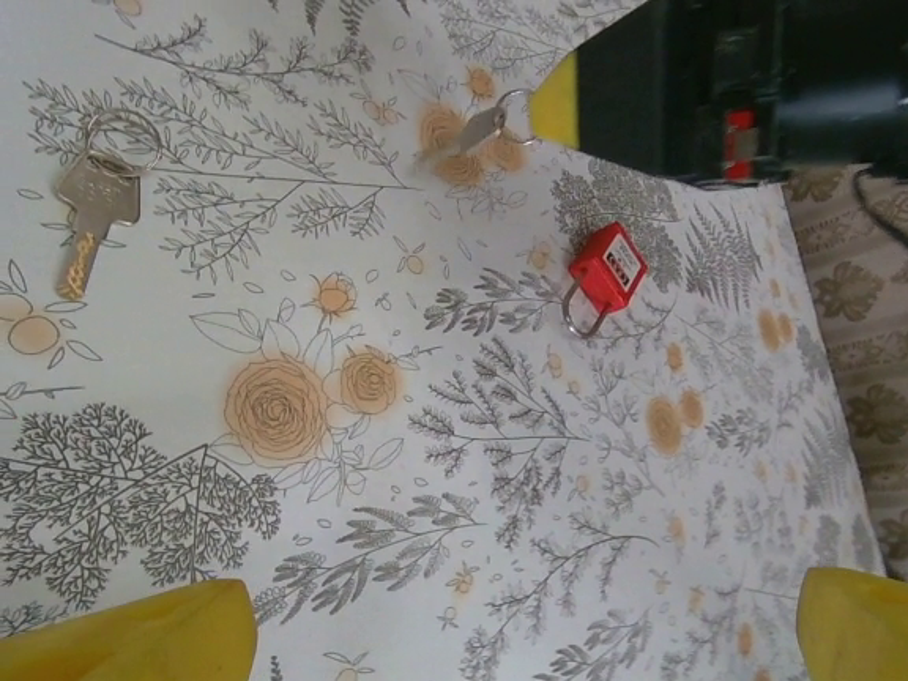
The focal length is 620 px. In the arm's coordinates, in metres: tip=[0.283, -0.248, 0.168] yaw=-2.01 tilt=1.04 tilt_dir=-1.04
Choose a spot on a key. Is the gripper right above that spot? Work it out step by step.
Key: at (103, 197)
Where the gripper would land: (197, 601)
Gap right in the image ≈ -0.051 m
Gap up in the image ≈ 0.127 m
Image right, in the arm's axes = (cos(yaw), sin(yaw)) = (cos(-2.01), sin(-2.01)) = (-0.425, -0.905)
Image up, in the arm's axes = (-sin(yaw), cos(yaw)) = (0.905, -0.425)
Move = gap right × image right + gap up × image up = -0.051 × (-0.425, -0.905) + 0.127 × (0.905, -0.425) = (0.137, -0.008) m
Target = tip + move = (0.283, -0.248) + (0.137, -0.008) = (0.420, -0.256) m
Distance to move = √(0.137² + (-0.008)²) = 0.137 m
Lined up (within 0.02 m)? 0.137 ≥ 0.02, so no
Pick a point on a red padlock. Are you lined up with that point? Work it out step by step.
Red padlock: at (607, 268)
Where the gripper would land: (197, 601)
Gap right in the image ≈ 0.195 m
Gap up in the image ≈ 0.184 m
Image right, in the arm's axes = (cos(yaw), sin(yaw)) = (cos(-2.01), sin(-2.01)) = (-0.425, -0.905)
Image up, in the arm's axes = (-sin(yaw), cos(yaw)) = (0.905, -0.425)
Move = gap right × image right + gap up × image up = 0.195 × (-0.425, -0.905) + 0.184 × (0.905, -0.425) = (0.084, -0.255) m
Target = tip + move = (0.283, -0.248) + (0.084, -0.255) = (0.367, -0.503) m
Distance to move = √(0.084² + (-0.255)²) = 0.268 m
Lined up (within 0.02 m)? 0.268 ≥ 0.02, so no
